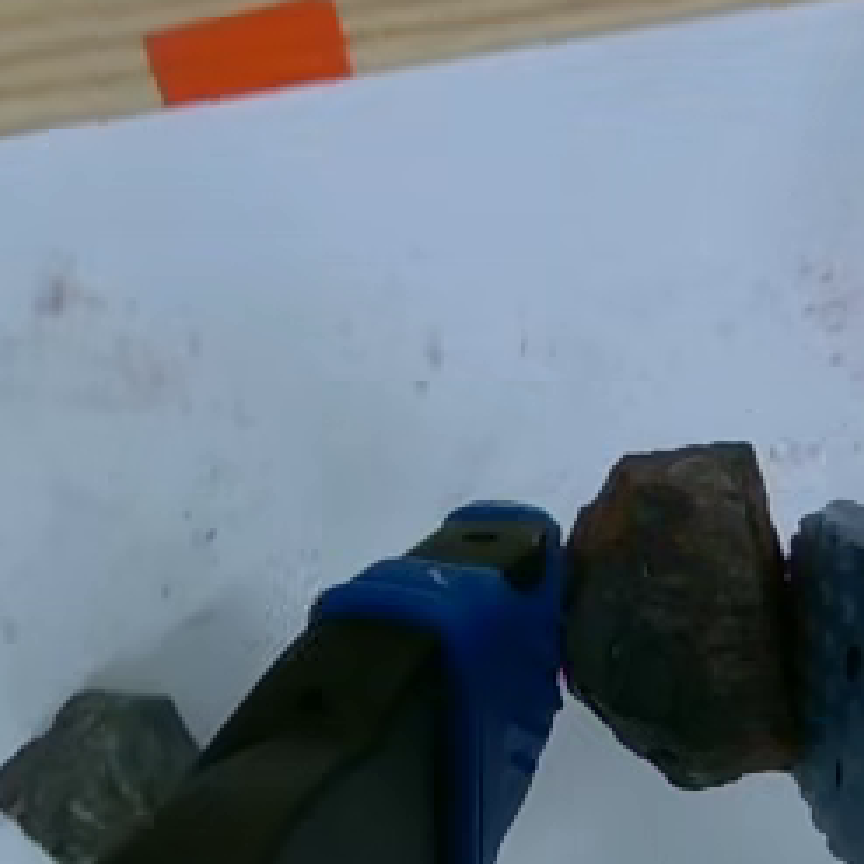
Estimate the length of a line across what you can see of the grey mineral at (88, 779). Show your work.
True size: about 2.1 cm
Edges: (31, 837), (167, 701)
Apparent size = sqrt((167 - 31)^2 + (837 - 701)^2) = 192 px
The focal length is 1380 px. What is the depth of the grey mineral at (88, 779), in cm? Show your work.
Distance from the camera = focal length * true size / apparent size = 1380 * 2.1 / 192 = 15.1 cm
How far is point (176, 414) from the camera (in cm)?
15.5
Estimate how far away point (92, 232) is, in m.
0.148
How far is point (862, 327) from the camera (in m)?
0.154
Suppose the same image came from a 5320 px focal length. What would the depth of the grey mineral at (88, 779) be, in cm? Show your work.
Distance from the camera = focal length * true size / apparent size = 5320 * 2.1 / 192 = 58.2 cm
